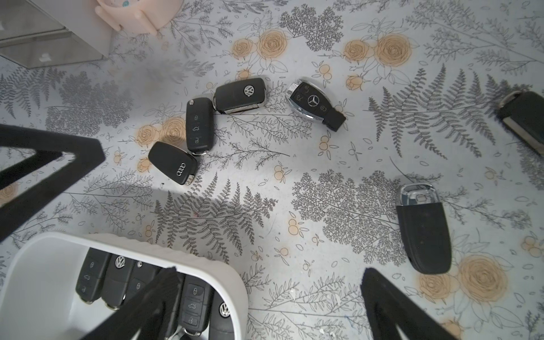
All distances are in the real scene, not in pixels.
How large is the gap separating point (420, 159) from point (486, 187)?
0.06m

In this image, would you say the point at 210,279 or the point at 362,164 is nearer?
the point at 210,279

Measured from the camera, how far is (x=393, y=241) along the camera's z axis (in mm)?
196

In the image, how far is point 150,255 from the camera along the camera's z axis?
0.17 m

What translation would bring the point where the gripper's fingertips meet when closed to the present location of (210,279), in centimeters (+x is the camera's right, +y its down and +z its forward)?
(-4.8, 3.1, 5.8)

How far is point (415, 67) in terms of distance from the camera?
0.720 feet

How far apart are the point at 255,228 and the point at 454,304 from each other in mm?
203

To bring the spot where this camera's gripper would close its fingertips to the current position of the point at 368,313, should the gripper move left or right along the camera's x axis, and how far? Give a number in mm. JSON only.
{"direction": "right", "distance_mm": 46}

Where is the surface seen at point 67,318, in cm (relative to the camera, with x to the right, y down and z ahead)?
(-24.8, 17.0, 23.4)

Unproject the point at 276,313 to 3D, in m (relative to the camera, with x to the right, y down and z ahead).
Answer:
(0.008, 0.143, 0.203)

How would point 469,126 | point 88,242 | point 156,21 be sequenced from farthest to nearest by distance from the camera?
point 156,21 > point 469,126 > point 88,242

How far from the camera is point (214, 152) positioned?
0.802ft

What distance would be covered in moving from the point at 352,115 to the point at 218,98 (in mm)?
163

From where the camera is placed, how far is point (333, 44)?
0.24 metres

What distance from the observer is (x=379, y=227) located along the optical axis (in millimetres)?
200

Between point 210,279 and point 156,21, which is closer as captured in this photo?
point 210,279

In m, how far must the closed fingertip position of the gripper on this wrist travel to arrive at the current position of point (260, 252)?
0.13

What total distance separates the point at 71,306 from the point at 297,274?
285 millimetres

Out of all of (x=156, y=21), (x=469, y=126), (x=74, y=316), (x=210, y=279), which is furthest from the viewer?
(x=156, y=21)

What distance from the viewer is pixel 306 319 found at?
198 mm

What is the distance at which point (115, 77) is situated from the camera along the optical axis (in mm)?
290

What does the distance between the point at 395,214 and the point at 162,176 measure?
28.0 centimetres

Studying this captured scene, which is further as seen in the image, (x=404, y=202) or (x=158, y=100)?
(x=158, y=100)

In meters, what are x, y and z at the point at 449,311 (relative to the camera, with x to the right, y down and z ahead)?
(0.170, 0.125, 0.180)

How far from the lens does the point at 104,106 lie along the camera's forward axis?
28.5cm

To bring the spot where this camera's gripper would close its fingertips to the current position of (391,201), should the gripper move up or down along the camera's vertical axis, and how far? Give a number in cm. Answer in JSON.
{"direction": "up", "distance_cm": 1.9}

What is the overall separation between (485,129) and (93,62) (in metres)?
0.53
